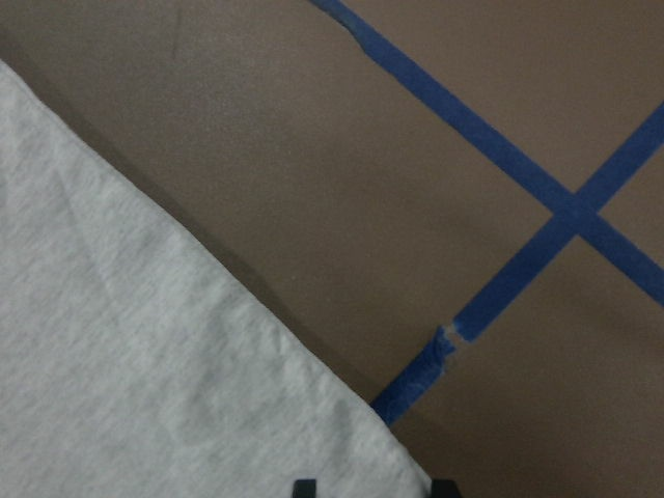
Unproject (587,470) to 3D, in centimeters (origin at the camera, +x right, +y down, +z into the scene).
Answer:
(8.2, 7.2, 15.4)

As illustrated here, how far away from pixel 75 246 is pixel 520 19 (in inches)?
7.71

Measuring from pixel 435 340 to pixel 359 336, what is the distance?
0.087ft

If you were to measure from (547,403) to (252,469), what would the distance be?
0.333 ft

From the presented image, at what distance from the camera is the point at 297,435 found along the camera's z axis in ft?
0.534

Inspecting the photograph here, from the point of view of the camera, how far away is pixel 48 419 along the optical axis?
175 millimetres

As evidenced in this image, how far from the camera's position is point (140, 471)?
0.547ft

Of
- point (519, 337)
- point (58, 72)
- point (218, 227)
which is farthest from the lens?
point (58, 72)

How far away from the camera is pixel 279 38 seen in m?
0.199

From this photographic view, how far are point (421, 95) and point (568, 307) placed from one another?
95 millimetres

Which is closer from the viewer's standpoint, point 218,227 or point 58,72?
point 218,227

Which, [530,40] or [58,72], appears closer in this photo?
[530,40]

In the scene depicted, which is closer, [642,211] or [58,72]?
[642,211]

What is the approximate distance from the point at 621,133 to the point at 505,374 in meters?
0.098

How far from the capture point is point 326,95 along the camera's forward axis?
0.192 m

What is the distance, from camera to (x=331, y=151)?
7.34 inches

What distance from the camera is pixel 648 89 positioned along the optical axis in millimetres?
177

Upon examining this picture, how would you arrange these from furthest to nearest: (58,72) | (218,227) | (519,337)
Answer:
(58,72) > (218,227) > (519,337)

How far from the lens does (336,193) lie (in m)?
0.183

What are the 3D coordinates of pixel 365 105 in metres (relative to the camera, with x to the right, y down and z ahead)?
(0.013, -0.056, 0.189)

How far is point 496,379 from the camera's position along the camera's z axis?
0.534 ft

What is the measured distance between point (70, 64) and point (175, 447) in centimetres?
16.6

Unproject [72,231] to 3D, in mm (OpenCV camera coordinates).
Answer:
(-103, -6, 188)
